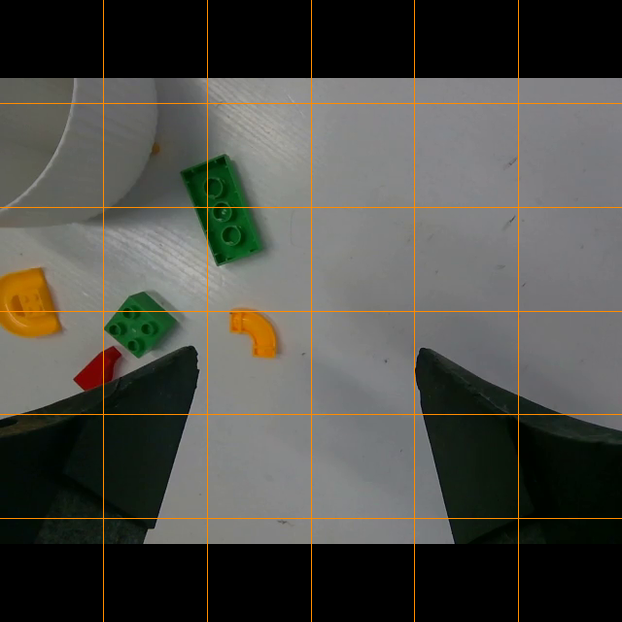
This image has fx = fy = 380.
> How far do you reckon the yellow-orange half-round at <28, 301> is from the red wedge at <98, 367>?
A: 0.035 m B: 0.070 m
B
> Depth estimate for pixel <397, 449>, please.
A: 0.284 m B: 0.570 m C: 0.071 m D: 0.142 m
A
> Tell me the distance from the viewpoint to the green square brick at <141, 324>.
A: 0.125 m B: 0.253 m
B
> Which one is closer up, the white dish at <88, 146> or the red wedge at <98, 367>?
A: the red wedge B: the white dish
B
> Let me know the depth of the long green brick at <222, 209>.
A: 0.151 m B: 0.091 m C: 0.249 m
C
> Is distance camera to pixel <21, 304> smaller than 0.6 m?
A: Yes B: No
A
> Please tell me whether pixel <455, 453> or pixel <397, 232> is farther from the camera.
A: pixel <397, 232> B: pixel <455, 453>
A
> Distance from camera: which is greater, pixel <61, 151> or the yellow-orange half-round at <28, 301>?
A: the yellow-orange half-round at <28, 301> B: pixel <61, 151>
A
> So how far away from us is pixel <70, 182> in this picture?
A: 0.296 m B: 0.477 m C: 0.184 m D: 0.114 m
C
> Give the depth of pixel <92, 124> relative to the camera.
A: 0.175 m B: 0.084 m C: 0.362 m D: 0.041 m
A
